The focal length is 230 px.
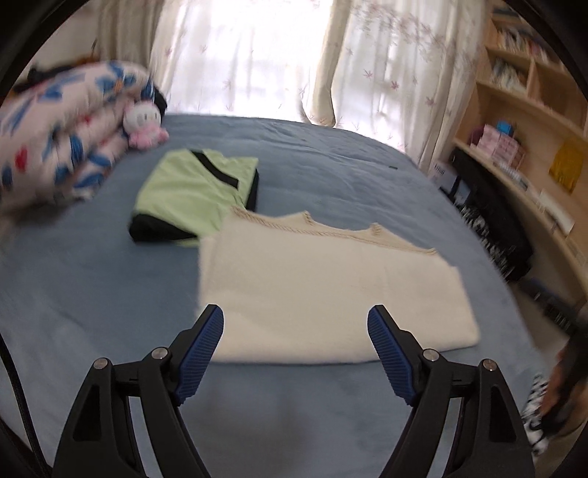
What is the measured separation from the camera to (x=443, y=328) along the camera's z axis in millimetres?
357

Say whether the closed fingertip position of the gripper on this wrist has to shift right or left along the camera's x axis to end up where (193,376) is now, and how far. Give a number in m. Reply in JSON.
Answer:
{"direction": "left", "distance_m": 0.035}

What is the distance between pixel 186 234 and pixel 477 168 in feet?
4.705

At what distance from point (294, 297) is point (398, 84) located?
1.388m

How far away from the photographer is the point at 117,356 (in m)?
0.233

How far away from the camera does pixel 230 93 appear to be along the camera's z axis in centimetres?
101.8

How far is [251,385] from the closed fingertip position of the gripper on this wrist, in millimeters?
206

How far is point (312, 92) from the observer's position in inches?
40.51

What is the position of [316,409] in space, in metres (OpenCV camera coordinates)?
(0.034, 0.218, 0.251)

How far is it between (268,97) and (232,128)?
1.145ft

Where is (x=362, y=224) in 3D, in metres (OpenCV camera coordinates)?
(0.189, -0.065, 0.580)

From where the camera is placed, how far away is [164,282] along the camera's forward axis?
1.157 feet

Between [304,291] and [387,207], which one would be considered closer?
[304,291]

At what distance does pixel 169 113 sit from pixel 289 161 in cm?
85.6

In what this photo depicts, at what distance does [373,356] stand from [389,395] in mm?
73

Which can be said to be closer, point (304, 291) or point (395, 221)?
point (304, 291)

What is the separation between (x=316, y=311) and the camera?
1.179ft

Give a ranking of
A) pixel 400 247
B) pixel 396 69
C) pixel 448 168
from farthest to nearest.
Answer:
1. pixel 448 168
2. pixel 396 69
3. pixel 400 247

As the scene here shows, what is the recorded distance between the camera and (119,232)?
40.4cm

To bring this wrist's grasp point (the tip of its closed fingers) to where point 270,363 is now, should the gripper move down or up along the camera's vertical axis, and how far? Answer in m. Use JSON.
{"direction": "down", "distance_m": 0.128}

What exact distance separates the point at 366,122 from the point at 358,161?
0.553m

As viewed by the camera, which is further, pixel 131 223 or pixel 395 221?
pixel 395 221

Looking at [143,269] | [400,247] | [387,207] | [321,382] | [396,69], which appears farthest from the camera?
[396,69]

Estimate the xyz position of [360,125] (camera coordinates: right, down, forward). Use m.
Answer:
(0.430, -0.762, 1.207)

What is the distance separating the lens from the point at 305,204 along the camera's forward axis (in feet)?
1.929

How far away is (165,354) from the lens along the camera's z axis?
0.067 meters

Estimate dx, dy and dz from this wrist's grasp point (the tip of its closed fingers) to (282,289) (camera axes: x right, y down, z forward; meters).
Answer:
(-0.014, 0.034, 0.246)
